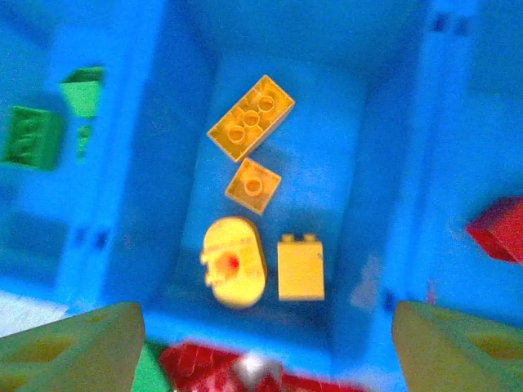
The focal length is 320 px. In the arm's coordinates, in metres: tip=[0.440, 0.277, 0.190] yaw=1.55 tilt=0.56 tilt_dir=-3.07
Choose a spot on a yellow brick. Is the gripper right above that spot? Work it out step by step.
Yellow brick: pixel (300, 257)
Where the gripper would land: (276, 267)
Offset right in the picture ≈ 0.016 m
Offset up in the picture ≈ 0.007 m
Picture right, in the arm's axes = (cos(yaw), sin(yaw)) = (cos(1.55), sin(1.55)) = (0.021, 1.000)
Picture up, in the arm's axes = (-sin(yaw), cos(yaw)) = (-1.000, 0.021)
Move = offset right * picture right + offset up * picture up = 0.016 * (0.021, 1.000) + 0.007 * (-1.000, 0.021) = (-0.007, 0.016) m
Target = tip + move = (0.440, 0.277) + (-0.007, 0.016) = (0.433, 0.293) m
Length of the move = sqrt((-0.007)^2 + 0.016^2) = 0.017 m
Lined up (within 0.02 m)? 0.017 < 0.02, so yes
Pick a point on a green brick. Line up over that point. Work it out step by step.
Green brick: pixel (35, 130)
Where the gripper would land: (276, 267)
Offset right in the picture ≈ -0.192 m
Offset up in the picture ≈ 0.107 m
Picture right, in the arm's axes = (cos(yaw), sin(yaw)) = (cos(1.55), sin(1.55)) = (0.021, 1.000)
Picture up, in the arm's axes = (-sin(yaw), cos(yaw)) = (-1.000, 0.021)
Move = offset right * picture right + offset up * picture up = -0.192 * (0.021, 1.000) + 0.107 * (-1.000, 0.021) = (-0.111, -0.190) m
Target = tip + move = (0.440, 0.277) + (-0.111, -0.190) = (0.329, 0.087) m
Length of the move = sqrt((-0.111)^2 + (-0.190)^2) = 0.220 m
Already lined up (within 0.02 m)? 0.220 >= 0.02, so no
